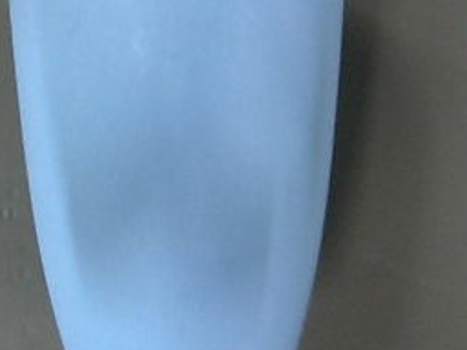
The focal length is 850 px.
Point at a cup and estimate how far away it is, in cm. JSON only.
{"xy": [176, 57], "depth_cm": 18.3}
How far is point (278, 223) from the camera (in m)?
0.20
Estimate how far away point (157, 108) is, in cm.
18.6
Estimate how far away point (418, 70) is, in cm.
24.0
